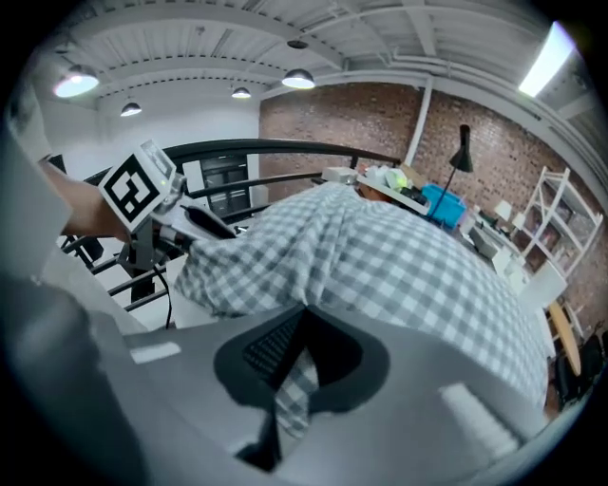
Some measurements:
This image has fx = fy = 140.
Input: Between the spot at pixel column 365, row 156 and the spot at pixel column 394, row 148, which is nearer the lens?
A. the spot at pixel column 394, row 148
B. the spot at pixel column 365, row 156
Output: B
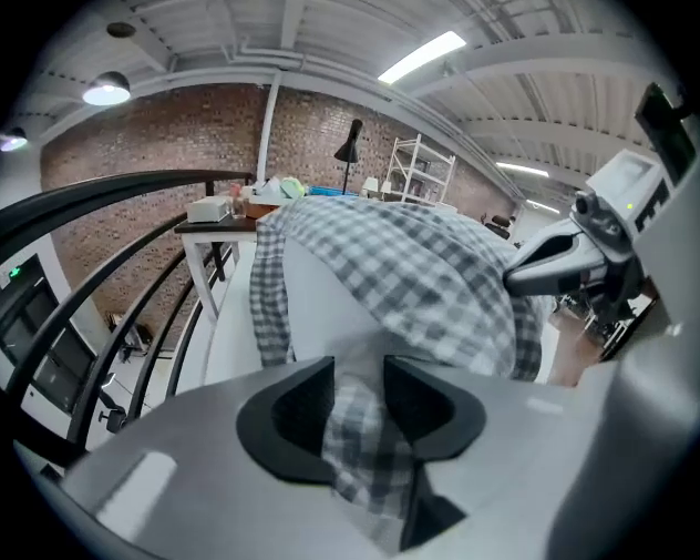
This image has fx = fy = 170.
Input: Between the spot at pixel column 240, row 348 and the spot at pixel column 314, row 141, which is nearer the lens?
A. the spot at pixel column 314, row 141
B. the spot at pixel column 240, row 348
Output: B
